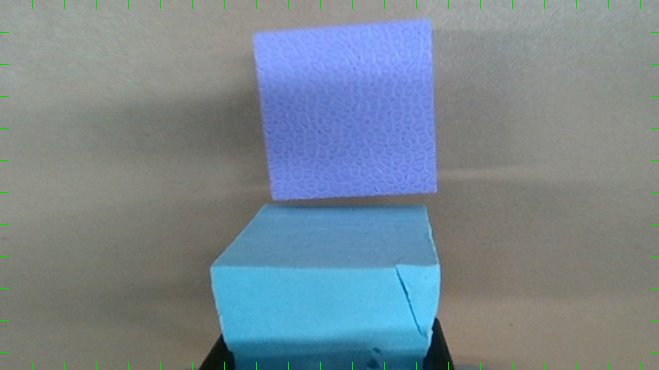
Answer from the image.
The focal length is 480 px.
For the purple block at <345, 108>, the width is 58 millimeters.
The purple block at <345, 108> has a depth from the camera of 157 millimeters.
